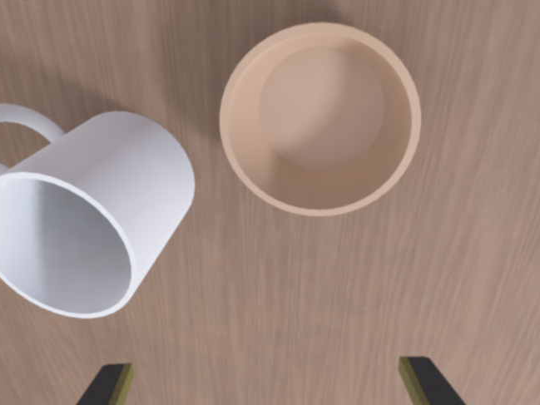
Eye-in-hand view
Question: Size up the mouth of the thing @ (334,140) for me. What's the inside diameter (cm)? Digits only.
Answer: 9.0

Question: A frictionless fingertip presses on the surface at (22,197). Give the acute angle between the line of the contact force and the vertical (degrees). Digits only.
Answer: 90

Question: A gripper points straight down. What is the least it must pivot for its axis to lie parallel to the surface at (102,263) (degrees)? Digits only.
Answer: 0

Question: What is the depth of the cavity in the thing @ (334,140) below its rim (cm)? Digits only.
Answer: 3.0

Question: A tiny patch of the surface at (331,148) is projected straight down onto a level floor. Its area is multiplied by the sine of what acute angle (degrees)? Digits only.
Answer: 90

